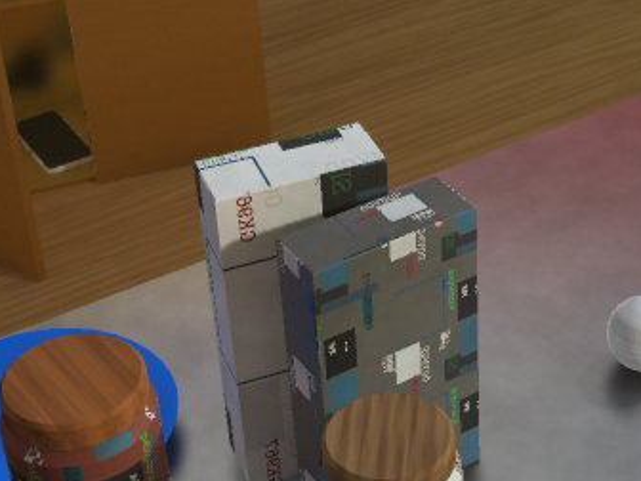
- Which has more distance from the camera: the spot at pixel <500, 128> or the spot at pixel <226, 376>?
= spot at pixel <500, 128>
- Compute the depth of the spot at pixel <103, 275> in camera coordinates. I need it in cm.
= 211.3
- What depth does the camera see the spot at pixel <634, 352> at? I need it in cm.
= 87.9
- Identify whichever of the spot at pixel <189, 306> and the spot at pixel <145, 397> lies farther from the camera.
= spot at pixel <189, 306>
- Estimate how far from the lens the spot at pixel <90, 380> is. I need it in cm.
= 70.9
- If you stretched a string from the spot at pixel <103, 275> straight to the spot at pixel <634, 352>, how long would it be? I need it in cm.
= 131.6
